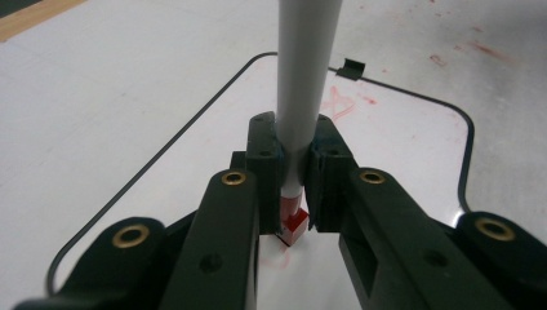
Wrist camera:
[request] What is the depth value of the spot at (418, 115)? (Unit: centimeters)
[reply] 18.2 centimeters.
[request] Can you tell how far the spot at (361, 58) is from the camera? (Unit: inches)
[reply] 8.9 inches.
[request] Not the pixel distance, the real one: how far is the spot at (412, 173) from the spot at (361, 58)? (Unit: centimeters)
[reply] 11.4 centimeters.
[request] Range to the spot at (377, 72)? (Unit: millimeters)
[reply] 215 millimeters.
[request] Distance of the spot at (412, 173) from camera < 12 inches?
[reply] Yes.
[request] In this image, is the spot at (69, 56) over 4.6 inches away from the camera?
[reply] Yes.
